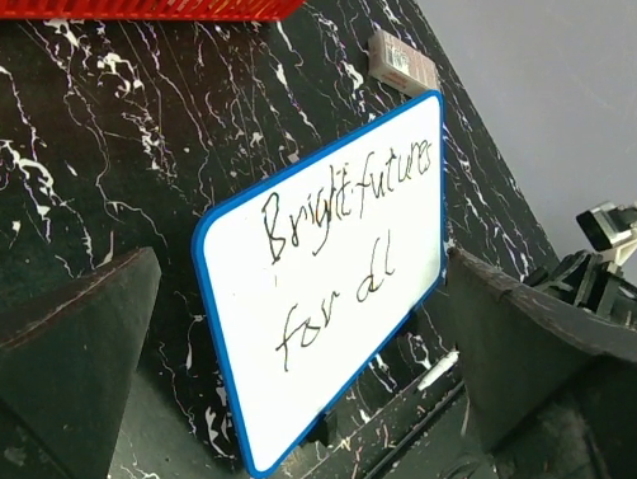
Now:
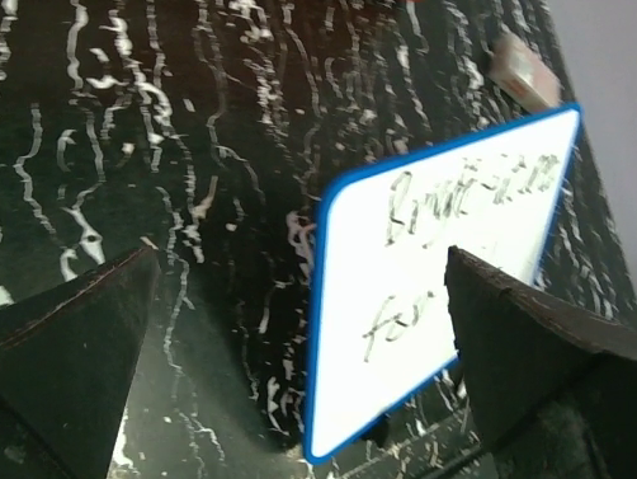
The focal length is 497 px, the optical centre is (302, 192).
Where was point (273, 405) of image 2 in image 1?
[213, 434]
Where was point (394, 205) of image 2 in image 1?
[268, 225]
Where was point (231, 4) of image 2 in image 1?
[98, 63]
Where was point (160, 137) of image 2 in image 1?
[46, 208]
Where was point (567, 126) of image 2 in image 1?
[433, 110]
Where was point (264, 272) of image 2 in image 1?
[181, 310]
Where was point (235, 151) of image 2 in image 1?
[127, 203]
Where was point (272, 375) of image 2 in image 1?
[208, 405]
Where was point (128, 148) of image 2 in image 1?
[16, 225]
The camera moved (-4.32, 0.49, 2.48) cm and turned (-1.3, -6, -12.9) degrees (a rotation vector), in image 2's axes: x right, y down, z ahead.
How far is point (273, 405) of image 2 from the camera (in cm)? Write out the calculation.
In image 1: (213, 434)
Lens distortion: small
With the camera's turn undone = (213, 434) rotated by (1.3, 6, 12.9) degrees = (217, 397)
Disparity in x = 217 − 273 = -56 px
Pixels from centre = 217 − 302 = -85 px
Depth = (focal length × move right − pixels from centre × move ahead) / disparity = (497 × (-4.32) − (-85) × 2.48) / (-56) = (-2147.04 − (-210.8)) / (-56) = -1936.24 / (-56) = 34.6 cm
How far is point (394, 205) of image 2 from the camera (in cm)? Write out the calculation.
In image 1: (268, 225)
Lens distortion: small
With the camera's turn undone = (268, 225) rotated by (1.3, 6, 12.9) degrees = (314, 211)
Disparity in x = 314 − 394 = -80 px
Pixels from centre = 314 − 302 = 12 px
Depth = (focal length × move right − pixels from centre × move ahead) / disparity = (497 × (-4.32) − 12 × 2.48) / (-80) = (-2147.04 − 29.76) / (-80) = -2176.8 / (-80) = 27.2 cm
